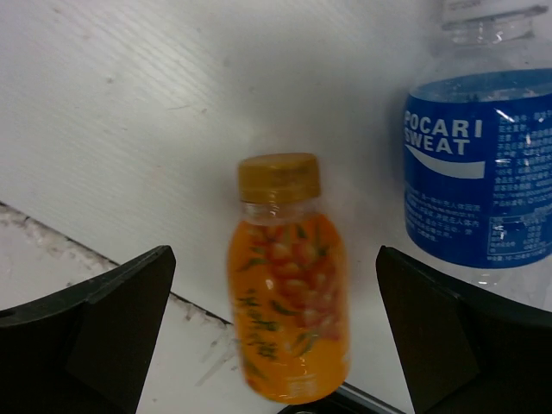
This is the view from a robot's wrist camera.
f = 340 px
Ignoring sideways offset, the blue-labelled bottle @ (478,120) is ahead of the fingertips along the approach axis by 15 millimeters.
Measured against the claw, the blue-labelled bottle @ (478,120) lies right.
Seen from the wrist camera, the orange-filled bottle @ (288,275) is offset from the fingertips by 7 millimeters right.
